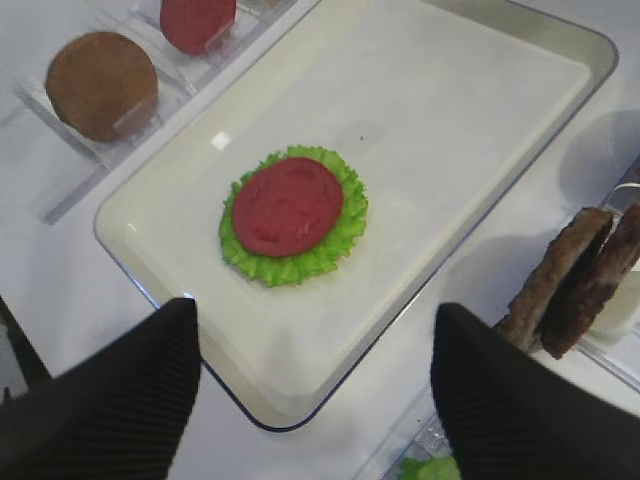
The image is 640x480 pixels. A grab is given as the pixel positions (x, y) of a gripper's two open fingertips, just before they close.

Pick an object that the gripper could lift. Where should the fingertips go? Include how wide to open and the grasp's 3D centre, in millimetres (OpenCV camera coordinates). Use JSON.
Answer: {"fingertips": [[209, 416], [272, 369]], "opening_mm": 52, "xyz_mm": [-54, 112, 328]}

